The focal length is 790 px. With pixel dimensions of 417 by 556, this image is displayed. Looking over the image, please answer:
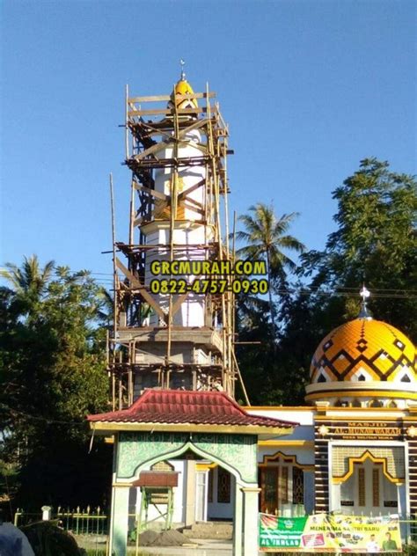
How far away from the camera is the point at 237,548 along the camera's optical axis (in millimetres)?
13961

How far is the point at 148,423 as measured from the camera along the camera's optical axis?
13594 mm

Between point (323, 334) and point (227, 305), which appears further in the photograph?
point (323, 334)

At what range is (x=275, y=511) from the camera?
79.3ft

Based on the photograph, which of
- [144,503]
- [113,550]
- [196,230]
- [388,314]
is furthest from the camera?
[388,314]

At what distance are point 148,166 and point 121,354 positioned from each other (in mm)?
7140

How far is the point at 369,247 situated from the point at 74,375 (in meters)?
16.2

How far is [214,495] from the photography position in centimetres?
2595

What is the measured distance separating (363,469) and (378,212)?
18245mm

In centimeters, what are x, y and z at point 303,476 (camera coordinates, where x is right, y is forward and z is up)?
(294, 2438, -612)

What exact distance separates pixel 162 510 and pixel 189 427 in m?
11.6

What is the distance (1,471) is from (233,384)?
41.9 ft

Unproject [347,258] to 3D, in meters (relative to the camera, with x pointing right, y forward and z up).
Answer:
(6.92, 39.25, 0.98)

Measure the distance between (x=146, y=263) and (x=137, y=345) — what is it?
3.40 m

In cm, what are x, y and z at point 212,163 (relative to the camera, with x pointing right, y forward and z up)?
(14, 2823, 410)

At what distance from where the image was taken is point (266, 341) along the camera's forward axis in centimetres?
4366

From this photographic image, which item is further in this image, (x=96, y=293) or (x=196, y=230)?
(x=96, y=293)

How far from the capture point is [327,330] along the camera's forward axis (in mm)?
40469

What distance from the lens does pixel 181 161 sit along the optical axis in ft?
94.3

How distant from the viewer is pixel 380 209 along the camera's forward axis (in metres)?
40.3

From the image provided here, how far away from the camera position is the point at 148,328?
2669 cm

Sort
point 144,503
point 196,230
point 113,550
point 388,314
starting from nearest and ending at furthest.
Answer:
point 113,550 < point 144,503 < point 196,230 < point 388,314
